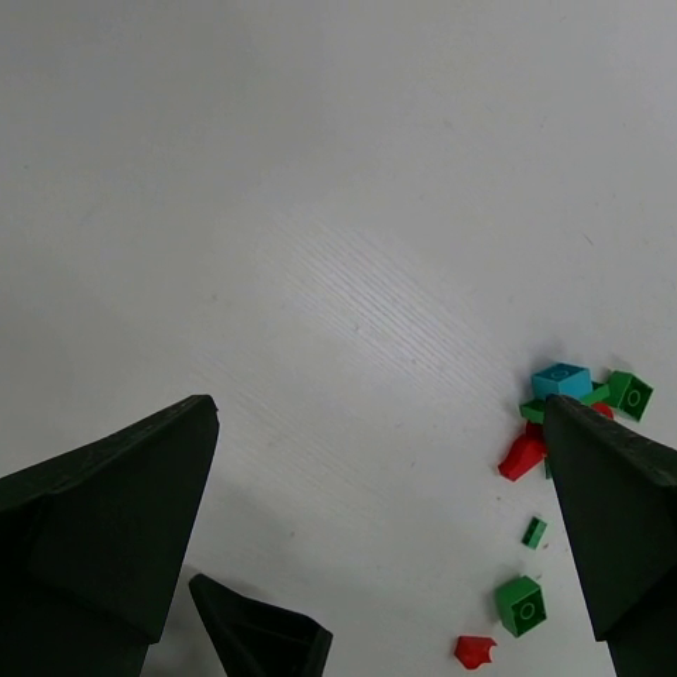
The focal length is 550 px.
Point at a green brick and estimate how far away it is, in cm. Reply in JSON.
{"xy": [521, 598], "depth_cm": 42.4}
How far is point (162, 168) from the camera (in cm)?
30.2
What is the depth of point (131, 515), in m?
0.10
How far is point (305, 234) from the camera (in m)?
0.34
